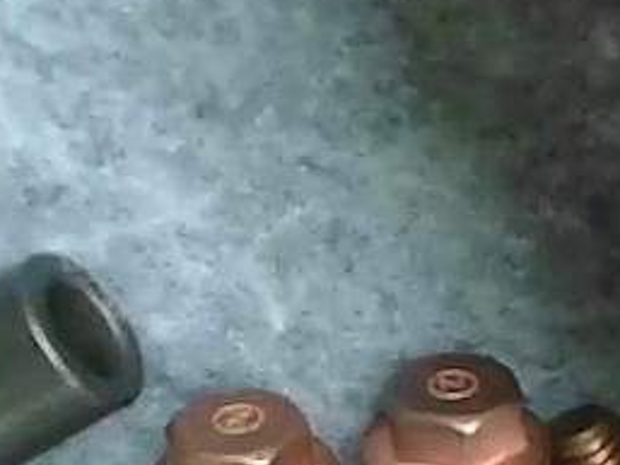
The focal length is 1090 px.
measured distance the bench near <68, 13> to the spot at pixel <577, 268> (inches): 2.2
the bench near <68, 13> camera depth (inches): 4.4
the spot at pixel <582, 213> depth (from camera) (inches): 4.3
